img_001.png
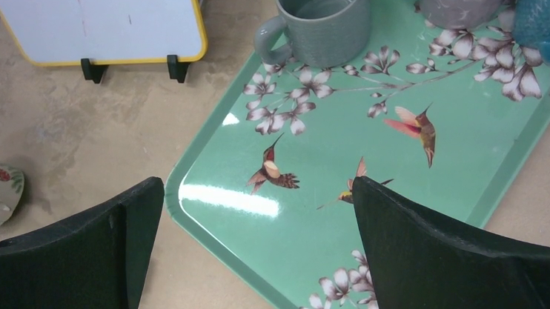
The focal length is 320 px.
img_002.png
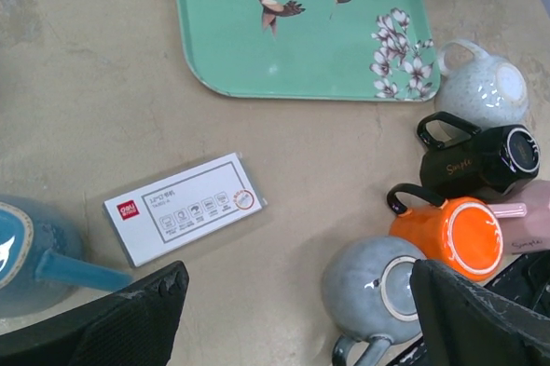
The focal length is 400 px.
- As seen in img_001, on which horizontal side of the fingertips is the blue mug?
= right
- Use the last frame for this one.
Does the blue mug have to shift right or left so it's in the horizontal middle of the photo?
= right
